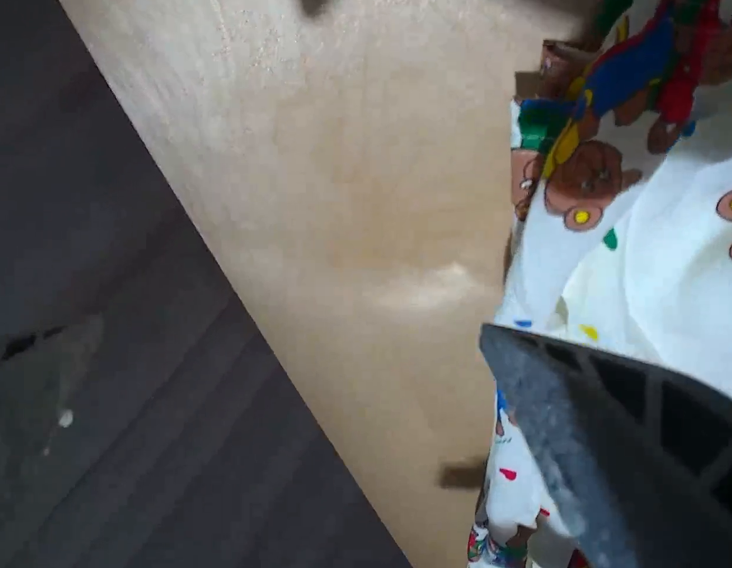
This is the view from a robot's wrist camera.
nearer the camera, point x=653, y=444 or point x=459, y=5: point x=653, y=444
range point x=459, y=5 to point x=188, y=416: 0.885 meters
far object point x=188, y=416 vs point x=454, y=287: point x=188, y=416
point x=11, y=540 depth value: 0.718 meters
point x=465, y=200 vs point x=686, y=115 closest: point x=686, y=115
